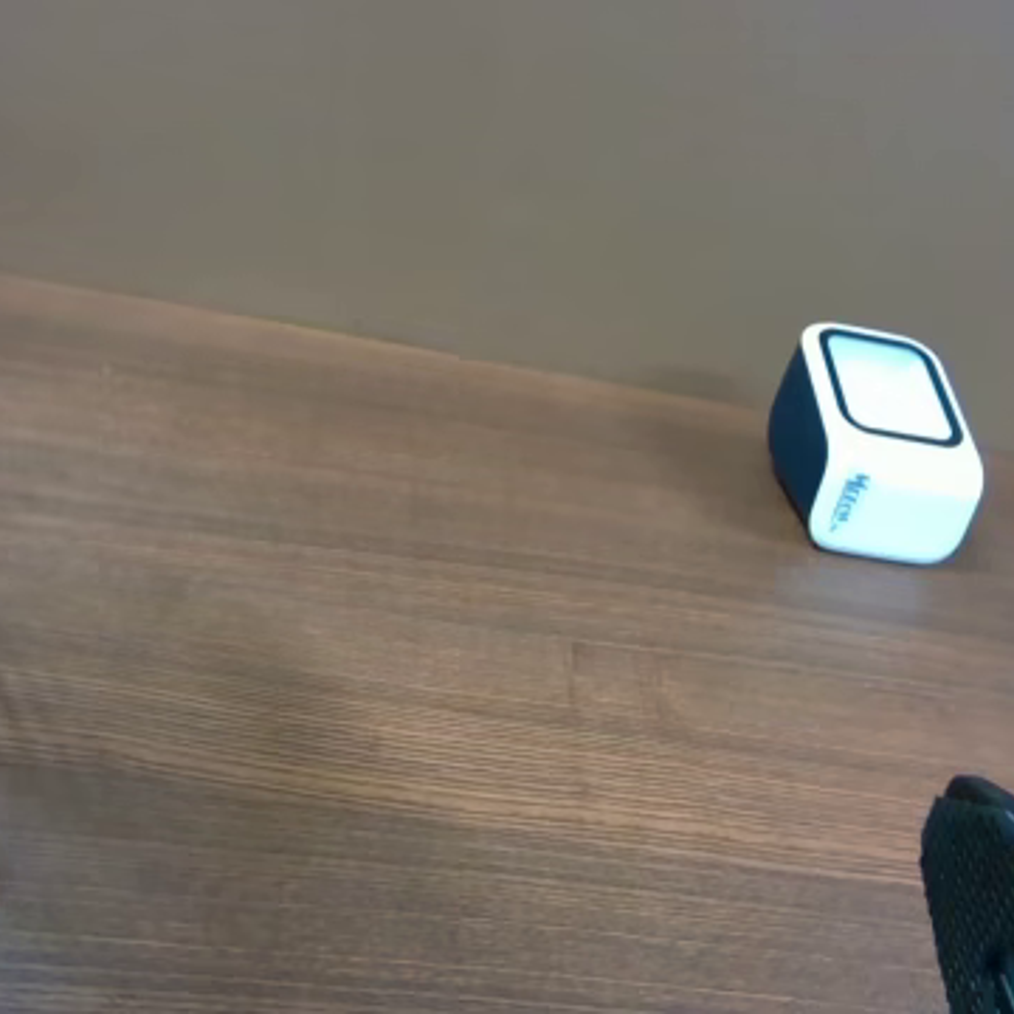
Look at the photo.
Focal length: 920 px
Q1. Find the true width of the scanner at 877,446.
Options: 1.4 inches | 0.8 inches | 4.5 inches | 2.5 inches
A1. 4.5 inches

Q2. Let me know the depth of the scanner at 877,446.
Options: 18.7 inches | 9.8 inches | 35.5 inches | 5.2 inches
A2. 18.7 inches

